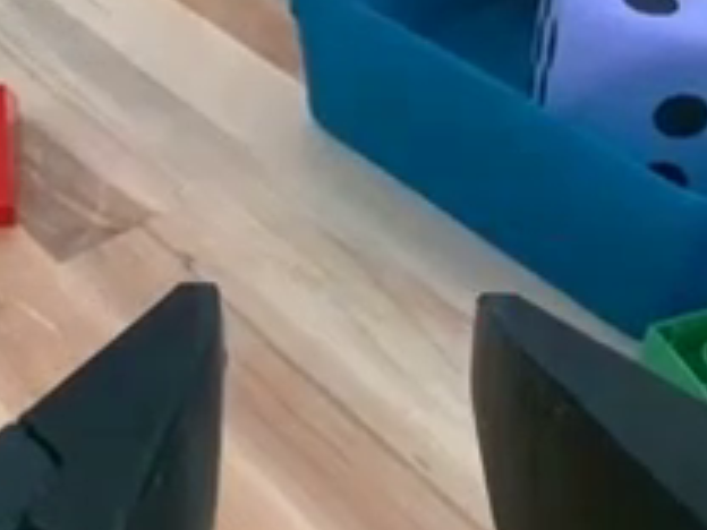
whats closer to the camera the spot at 402,439 or the spot at 144,215
(A) the spot at 402,439
(B) the spot at 144,215
Answer: (A) the spot at 402,439
Estimate the true distance between the spot at 378,521 and the spot at 443,327.
(A) 3.7 cm
(B) 7.4 cm
(C) 29.6 cm
(D) 14.9 cm
Answer: (B) 7.4 cm
Work out how far the spot at 378,521 is from the camera's viewpoint.
(A) 30.2 cm
(B) 18.9 cm
Answer: (A) 30.2 cm
How much distance separates the camera from the spot at 589,307?
(A) 72.8 cm
(B) 146.4 cm
(C) 36.2 cm
Answer: (C) 36.2 cm
Depth of the spot at 443,327 from the viewer?
(A) 75.5 cm
(B) 35.5 cm
(C) 160.7 cm
(D) 341.8 cm
Answer: (B) 35.5 cm
Of the two, the spot at 66,426 and the spot at 698,266, which one is farther back?
(A) the spot at 698,266
(B) the spot at 66,426
Answer: (A) the spot at 698,266
How much distance lies between the spot at 144,215 and the spot at 66,426, point to point?
(A) 53.5 cm
(B) 18.4 cm
(C) 31.4 cm
(D) 10.8 cm
Answer: (C) 31.4 cm
